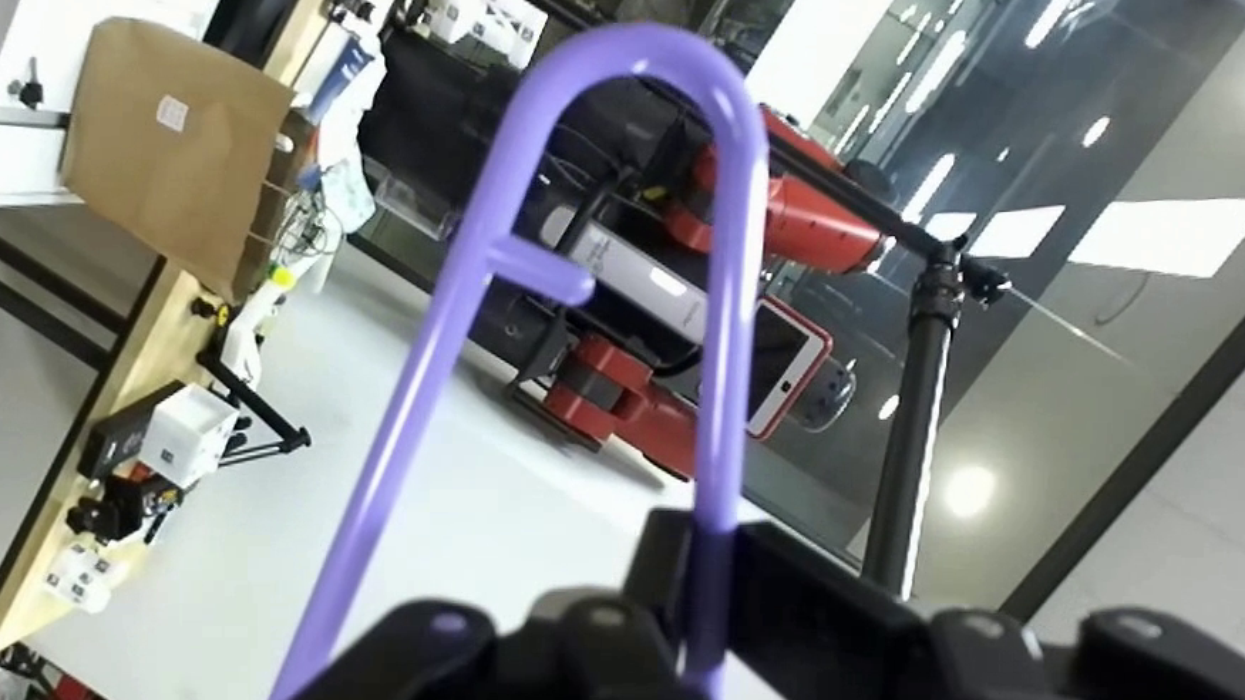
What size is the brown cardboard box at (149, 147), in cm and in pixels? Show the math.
True size ≈ 28.6 cm
Opposite edges: (71, 122), (282, 190)
Apparent size = √((282 - 71)² + (190 - 122)²) = 222 px
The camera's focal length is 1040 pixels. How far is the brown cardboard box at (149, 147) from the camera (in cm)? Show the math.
Distance = focal length × true size / apparent size = 1040 × 28.6 / 222 = 134.0 cm
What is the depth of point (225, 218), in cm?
135.0
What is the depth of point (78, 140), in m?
1.358
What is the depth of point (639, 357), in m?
2.344
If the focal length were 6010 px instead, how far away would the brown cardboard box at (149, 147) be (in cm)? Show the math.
Distance = focal length × true size / apparent size = 6010 × 28.6 / 222 = 774.3 cm
